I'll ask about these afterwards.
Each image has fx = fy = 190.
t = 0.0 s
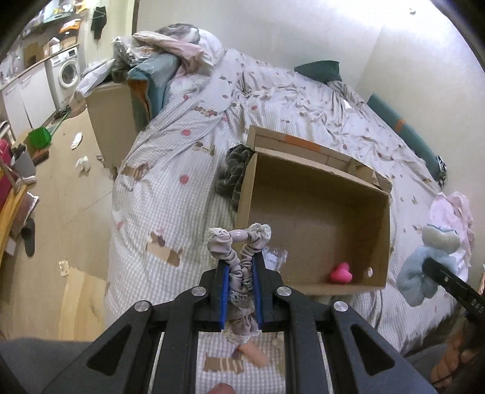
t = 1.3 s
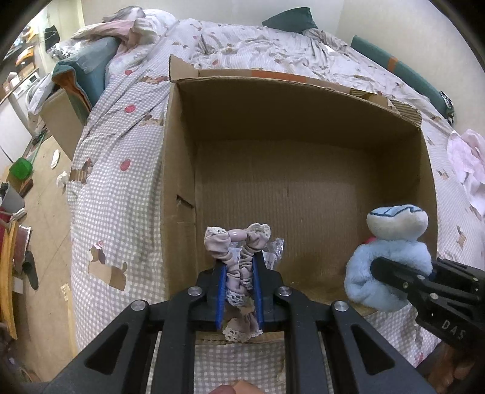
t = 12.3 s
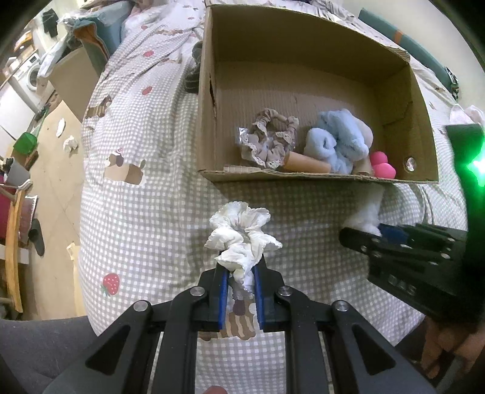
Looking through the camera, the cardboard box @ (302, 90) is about twenty-one centimetres away.
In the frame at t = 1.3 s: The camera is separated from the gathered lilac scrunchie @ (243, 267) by eleven centimetres.
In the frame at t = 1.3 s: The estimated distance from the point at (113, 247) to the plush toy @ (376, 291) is twenty-eight centimetres.
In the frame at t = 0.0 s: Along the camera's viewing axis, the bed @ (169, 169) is forty centimetres out.
